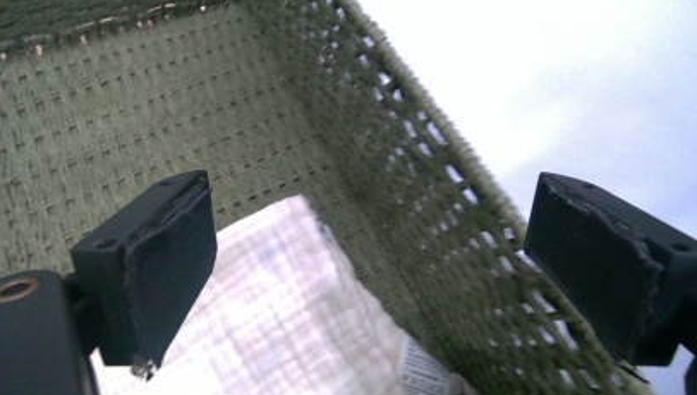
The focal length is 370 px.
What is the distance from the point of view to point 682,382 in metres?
0.224

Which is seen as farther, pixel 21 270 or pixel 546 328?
pixel 21 270

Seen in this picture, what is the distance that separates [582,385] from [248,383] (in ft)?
0.469

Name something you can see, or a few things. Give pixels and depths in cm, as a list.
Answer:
- cloth (266, 320): 18.8 cm

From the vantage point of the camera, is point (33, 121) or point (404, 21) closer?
point (33, 121)

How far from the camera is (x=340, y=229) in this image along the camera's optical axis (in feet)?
0.781

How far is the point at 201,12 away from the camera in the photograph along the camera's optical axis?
30.4 cm

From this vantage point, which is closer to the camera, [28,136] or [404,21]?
[28,136]

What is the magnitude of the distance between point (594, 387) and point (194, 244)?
12.8cm

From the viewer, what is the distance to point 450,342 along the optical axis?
0.202 m

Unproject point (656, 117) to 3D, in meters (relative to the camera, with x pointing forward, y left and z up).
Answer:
(0.313, -0.260, 0.067)

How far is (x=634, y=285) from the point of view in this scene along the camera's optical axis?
66 mm

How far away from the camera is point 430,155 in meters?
0.151

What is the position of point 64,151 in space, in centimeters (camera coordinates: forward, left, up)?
(24.0, 18.5, 3.0)

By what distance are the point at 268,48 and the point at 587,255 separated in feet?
0.909

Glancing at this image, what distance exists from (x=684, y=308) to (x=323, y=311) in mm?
150

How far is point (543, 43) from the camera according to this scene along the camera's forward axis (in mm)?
335

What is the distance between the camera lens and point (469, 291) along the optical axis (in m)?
0.165
